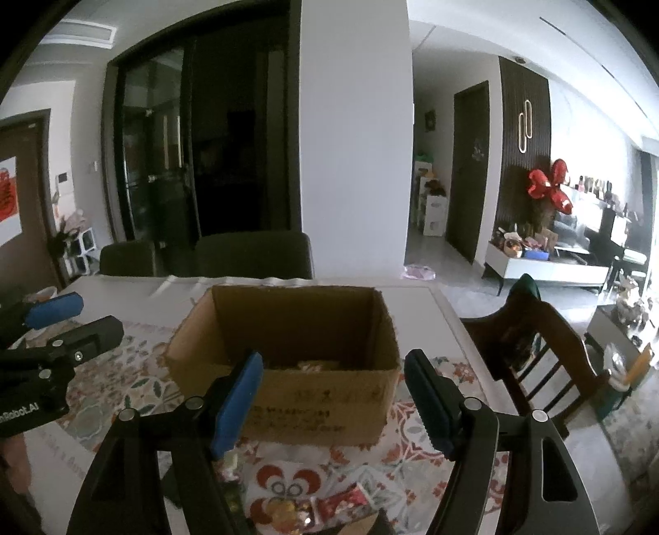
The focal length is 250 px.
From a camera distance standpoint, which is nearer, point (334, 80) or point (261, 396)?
point (261, 396)

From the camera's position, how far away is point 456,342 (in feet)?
1.455

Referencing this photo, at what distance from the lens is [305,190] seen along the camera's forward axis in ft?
4.229

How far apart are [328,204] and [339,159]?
0.828 feet

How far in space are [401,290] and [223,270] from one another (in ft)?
1.662

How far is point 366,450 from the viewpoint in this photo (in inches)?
10.53

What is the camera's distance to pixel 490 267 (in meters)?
2.153

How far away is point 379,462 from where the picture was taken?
25.0 centimetres

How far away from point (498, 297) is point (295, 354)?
2.214 metres

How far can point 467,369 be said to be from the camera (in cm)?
37.7

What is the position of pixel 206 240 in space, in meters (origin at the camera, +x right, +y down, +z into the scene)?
(-0.385, -0.130, 0.693)

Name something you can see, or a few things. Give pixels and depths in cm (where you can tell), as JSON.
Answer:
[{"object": "red wrapper", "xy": [341, 504]}, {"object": "wooden chair", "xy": [531, 358]}, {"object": "white table", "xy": [416, 308], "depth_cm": 54.6}]

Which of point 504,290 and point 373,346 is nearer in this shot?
point 373,346

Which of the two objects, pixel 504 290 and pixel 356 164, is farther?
pixel 504 290

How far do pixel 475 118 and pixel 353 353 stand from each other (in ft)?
10.052

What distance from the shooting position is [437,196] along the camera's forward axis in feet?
10.250

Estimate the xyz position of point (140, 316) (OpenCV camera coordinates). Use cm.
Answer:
(-48.9, 8.4, 50.4)

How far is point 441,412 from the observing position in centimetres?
7.2
